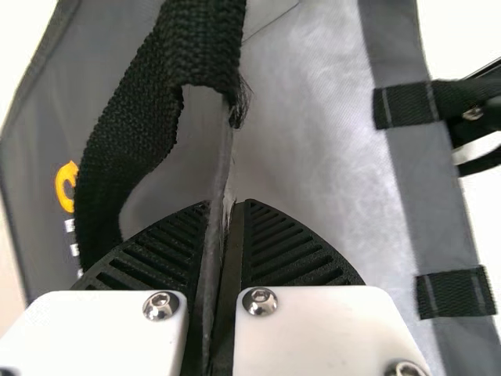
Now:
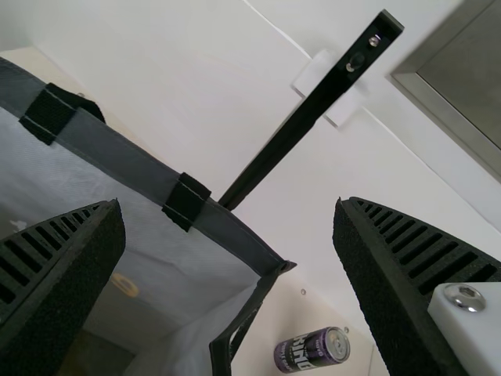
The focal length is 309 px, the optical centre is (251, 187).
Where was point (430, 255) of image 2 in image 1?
on the gripper
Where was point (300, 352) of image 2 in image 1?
out of view
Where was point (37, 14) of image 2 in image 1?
out of view
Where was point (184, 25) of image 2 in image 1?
out of view
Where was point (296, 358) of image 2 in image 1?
out of view
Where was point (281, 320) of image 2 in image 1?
out of view
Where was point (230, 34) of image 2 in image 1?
out of view
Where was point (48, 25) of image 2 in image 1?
out of view
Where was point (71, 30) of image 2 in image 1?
out of view
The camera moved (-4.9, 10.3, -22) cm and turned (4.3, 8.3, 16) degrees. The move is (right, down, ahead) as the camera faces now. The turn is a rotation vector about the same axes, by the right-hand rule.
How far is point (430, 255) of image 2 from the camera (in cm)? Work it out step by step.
In image 1: it moves with the camera, so can't triangulate
Estimated depth ≈ 7.7 cm
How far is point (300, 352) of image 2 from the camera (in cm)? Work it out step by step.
In image 1: out of view, so can't triangulate
Estimated depth ≈ 54.1 cm
